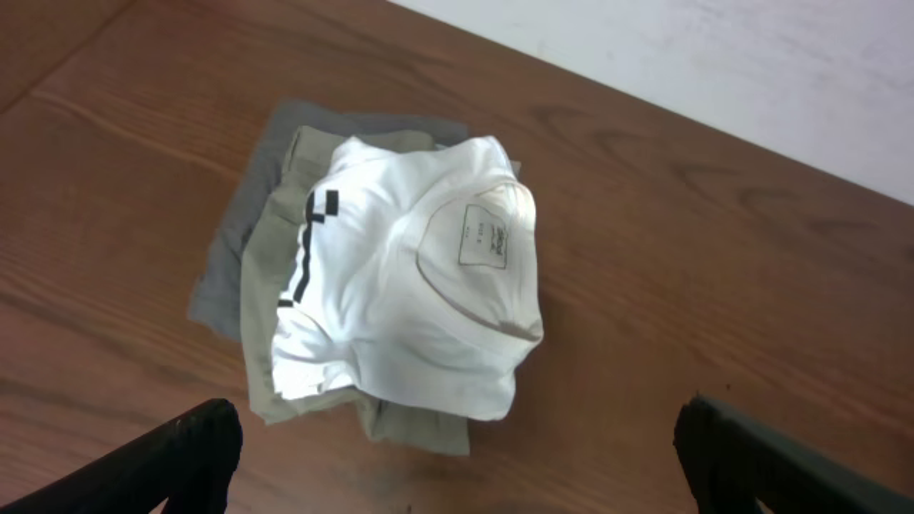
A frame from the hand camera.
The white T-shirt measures 7 inches across.
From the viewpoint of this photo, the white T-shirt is 14 inches away.
